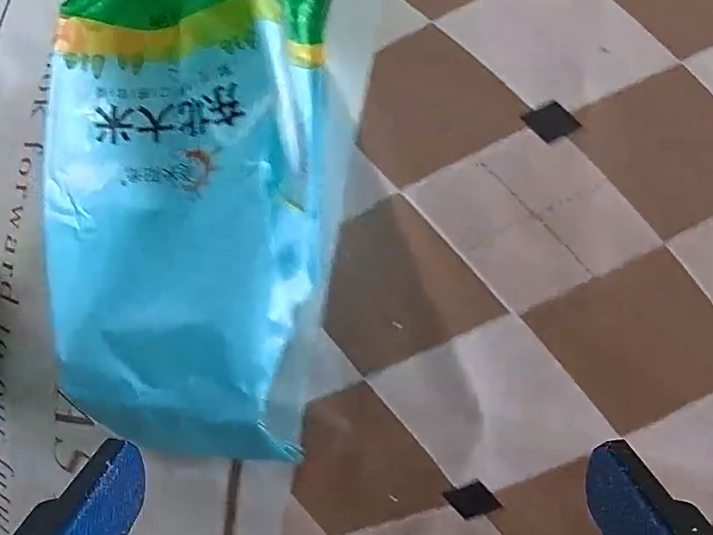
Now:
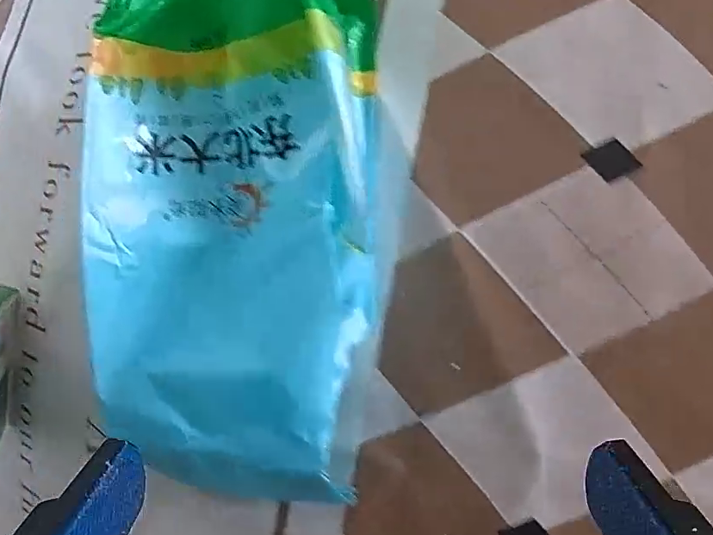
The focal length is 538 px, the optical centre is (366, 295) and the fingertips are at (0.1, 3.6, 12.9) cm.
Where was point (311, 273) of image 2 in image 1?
[250, 230]
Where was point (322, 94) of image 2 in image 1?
[262, 61]
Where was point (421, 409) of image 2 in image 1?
[365, 368]
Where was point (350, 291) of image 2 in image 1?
[289, 248]
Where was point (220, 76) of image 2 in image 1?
[175, 50]
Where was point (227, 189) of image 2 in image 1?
[180, 156]
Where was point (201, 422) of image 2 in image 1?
[151, 377]
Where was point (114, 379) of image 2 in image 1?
[73, 339]
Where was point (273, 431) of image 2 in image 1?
[215, 383]
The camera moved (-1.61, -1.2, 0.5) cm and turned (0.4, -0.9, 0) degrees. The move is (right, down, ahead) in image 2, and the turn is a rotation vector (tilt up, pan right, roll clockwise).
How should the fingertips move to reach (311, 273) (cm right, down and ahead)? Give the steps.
Match in image 1: (250, 230)
Lens distortion: small
Corrected for the turn = (250, 230) rotated by (-0.4, 0.9, 0) degrees = (259, 234)
Disparity in x = 259 - 311 = -52 px
Pixels from centre = 259 - 366 = -107 px
Depth = (focal length · move right - pixels from centre · move ahead) / disparity = (538 · (-1.61) - (-107) · 0.5) / (-52) = (-866.18 - (-53.5)) / (-52) = -812.68 / (-52) = 15.6 cm
Right of the camera = (x - centre x) · depth / focal length = (311 - 366) · 15.6 / 538 = -1.6 cm
Down from the camera = (y - centre y) · depth / focal length = (273 - 295) · 15.6 / 538 = -0.6 cm
From the fingertips = (right, down, depth) - fingertips = (-1.6, -0.6, 15.6) - (0.1, 3.6, 12.9) = (-1.7, -4.2, 2.7) cm
Between the fingers? no
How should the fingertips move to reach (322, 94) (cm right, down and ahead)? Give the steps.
Match in image 1: (262, 61)
Lens distortion: too large to triangulate
Depth by eye ≈ 14.7 cm
Right of the camera ≈ -1.3 cm
Down from the camera ≈ -5.8 cm
From the fingertips = (right, down, depth) - fingertips = (-1.3, -5.8, 14.7) - (0.1, 3.6, 12.9) = (-1.4, -9.4, 1.8) cm
Between the fingers? no
